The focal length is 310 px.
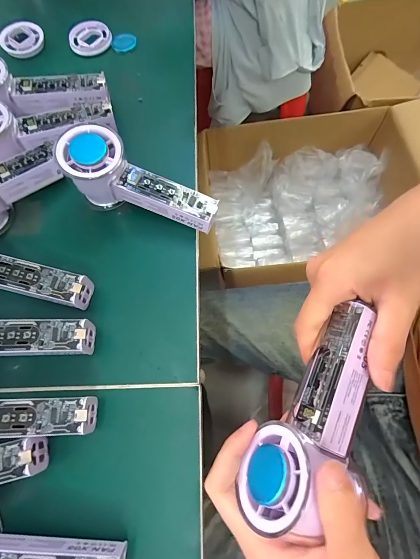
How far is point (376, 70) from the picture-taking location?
1.175 metres

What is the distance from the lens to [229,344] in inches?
19.95

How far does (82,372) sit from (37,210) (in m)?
0.174

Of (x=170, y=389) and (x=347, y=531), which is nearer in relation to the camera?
(x=347, y=531)

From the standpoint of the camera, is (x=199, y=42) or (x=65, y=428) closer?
(x=65, y=428)

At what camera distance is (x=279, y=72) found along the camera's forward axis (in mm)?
752

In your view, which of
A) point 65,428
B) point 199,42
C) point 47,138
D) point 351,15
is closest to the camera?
point 65,428

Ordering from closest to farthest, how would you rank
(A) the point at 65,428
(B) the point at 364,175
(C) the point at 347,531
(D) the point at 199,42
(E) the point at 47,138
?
(C) the point at 347,531, (A) the point at 65,428, (E) the point at 47,138, (D) the point at 199,42, (B) the point at 364,175

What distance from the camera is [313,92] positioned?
96.7cm

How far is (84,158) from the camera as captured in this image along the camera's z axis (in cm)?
26.9

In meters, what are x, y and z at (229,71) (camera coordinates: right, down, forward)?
(0.045, -0.487, 0.737)

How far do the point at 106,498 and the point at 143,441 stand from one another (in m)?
0.045

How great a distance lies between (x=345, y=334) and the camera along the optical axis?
21.2 cm

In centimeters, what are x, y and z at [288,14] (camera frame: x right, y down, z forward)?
(16.6, -56.0, 66.4)

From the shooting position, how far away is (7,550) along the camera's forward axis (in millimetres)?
199

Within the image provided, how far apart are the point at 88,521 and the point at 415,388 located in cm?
34.6

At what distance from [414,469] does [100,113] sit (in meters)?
0.519

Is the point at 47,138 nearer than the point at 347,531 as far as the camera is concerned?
No

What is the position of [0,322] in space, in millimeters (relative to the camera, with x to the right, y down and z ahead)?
(-163, 33, 246)

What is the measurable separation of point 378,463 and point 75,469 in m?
0.349

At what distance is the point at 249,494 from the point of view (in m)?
0.191

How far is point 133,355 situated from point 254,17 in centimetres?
71.7

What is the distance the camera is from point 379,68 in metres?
1.171
